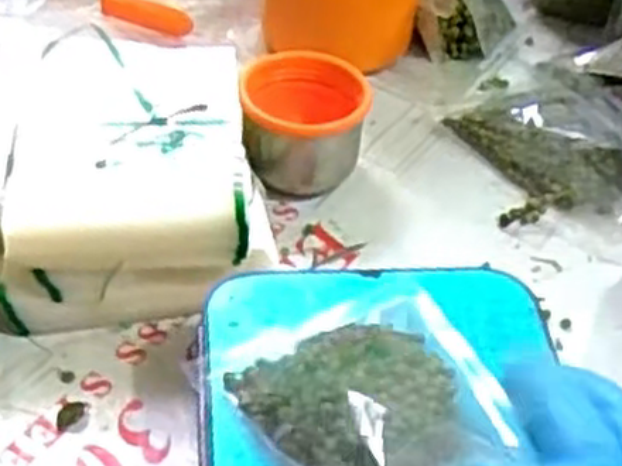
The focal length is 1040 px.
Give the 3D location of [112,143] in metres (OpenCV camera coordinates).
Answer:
(-0.097, -0.044, 0.513)

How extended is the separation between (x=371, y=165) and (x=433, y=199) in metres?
0.042

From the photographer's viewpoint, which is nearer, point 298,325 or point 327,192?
point 298,325

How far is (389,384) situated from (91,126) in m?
0.225

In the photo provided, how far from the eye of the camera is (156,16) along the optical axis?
66.4 centimetres

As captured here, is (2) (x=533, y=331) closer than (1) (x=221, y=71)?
Yes

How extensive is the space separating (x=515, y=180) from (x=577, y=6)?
0.584ft

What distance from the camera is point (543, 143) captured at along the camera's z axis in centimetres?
59.7

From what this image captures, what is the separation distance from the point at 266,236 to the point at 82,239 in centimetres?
9.1

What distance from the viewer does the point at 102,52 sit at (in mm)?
547

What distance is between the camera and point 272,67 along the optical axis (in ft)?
1.909

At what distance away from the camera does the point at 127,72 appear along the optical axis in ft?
1.785

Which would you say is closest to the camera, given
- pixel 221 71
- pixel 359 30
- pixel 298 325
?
pixel 298 325

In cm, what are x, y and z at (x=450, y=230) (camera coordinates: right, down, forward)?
(7.6, -0.1, 57.0)

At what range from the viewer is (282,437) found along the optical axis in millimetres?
377

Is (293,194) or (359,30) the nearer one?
(293,194)

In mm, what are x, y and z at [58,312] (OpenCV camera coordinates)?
(-118, 37, 488)

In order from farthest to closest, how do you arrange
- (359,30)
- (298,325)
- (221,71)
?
(359,30)
(221,71)
(298,325)

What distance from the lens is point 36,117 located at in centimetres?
53.2

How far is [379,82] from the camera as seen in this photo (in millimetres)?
667

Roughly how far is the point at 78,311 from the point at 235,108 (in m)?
0.133

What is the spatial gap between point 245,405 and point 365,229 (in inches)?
7.27

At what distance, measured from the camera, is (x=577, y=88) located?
2.045 ft
